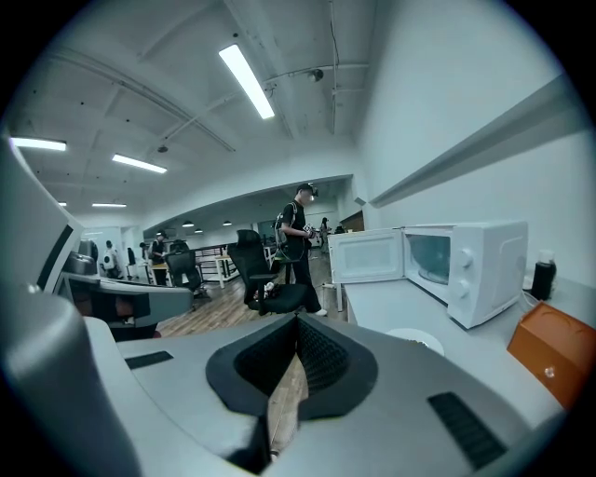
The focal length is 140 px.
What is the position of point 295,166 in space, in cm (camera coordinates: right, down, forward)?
(-7.6, -165.5, 286.1)

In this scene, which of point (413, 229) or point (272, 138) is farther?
point (272, 138)

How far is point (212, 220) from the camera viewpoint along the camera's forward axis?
15.493ft

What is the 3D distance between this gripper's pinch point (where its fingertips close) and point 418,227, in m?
0.595

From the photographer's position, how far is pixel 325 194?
4.503 meters

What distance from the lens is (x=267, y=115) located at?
65.40 inches

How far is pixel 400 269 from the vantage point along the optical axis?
0.592 m

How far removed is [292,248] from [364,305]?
1.145 m

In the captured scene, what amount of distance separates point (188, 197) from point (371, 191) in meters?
4.631

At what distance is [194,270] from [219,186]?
2204 millimetres

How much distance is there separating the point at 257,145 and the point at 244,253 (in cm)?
293.6

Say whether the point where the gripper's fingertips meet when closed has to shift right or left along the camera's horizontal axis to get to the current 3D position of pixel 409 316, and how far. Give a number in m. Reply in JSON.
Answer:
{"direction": "right", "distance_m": 0.343}

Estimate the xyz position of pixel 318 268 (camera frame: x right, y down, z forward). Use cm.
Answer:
(52.2, 70.4, 366.6)

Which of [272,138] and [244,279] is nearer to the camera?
[244,279]

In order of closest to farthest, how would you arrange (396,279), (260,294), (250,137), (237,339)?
(237,339)
(396,279)
(260,294)
(250,137)

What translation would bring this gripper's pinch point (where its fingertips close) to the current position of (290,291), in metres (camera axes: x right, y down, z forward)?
(-0.085, 0.444, 1.282)

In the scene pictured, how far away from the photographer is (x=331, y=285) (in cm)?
247.6

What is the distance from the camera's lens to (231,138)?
2596 millimetres

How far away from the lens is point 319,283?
8.784 ft

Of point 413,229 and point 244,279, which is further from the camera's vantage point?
point 244,279

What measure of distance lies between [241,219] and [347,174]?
376.2cm

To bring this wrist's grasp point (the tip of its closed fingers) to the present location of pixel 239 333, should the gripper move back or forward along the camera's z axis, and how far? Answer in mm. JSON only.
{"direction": "back", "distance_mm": 39}

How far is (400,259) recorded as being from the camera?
0.589 meters

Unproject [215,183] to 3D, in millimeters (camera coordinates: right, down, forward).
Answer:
(-2166, -1534, 3197)

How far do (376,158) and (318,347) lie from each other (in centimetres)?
252.7

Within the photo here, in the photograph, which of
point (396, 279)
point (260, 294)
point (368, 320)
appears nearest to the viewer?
point (368, 320)

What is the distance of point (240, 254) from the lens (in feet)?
4.251
